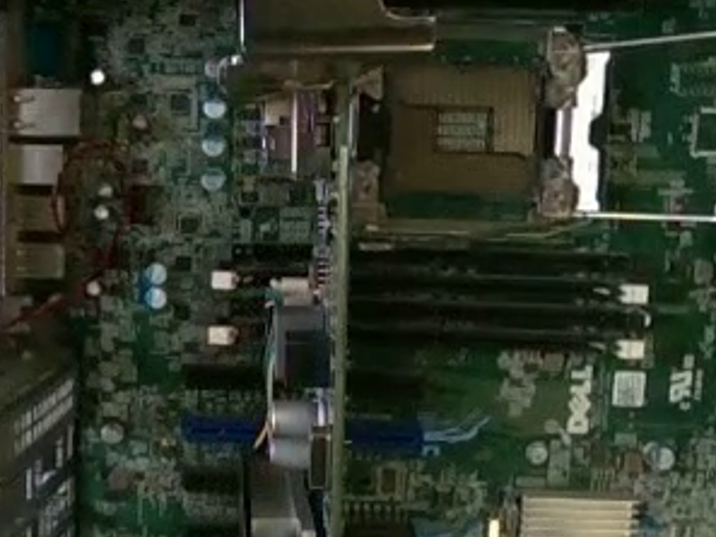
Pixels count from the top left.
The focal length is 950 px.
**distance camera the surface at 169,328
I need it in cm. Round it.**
It's roughly 36 cm from the lens.

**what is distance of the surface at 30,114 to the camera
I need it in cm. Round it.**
That's 32 cm.

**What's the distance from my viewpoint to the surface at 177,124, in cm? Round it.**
Looks like 36 cm.

